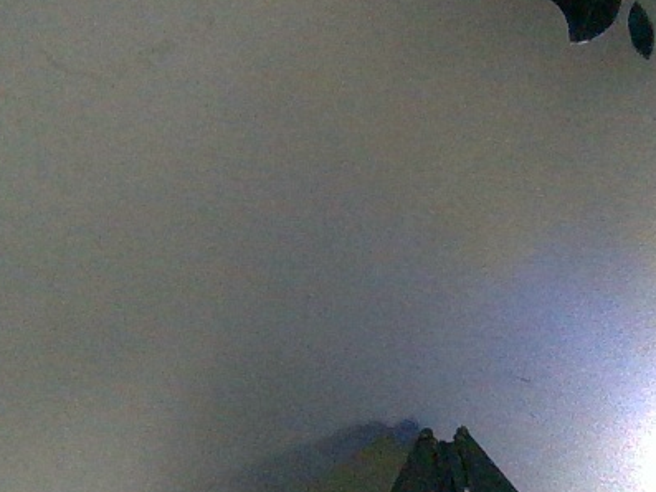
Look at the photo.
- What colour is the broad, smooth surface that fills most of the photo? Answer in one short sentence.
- The surface is grey.
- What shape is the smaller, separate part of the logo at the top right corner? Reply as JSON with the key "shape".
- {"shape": "leaf"}
- From the camera, how far is the lid near (261, 207)? Answer in a sentence.
- In this image, the depth of the lid near (261, 207) is roughly 112 millimeters.
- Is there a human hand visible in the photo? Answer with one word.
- No
- Depth to the point at (461, 174), please. Tell me briefly.
- The point at (461, 174) sits 111 millimeters from the camera.
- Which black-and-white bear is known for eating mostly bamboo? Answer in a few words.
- The giant panda
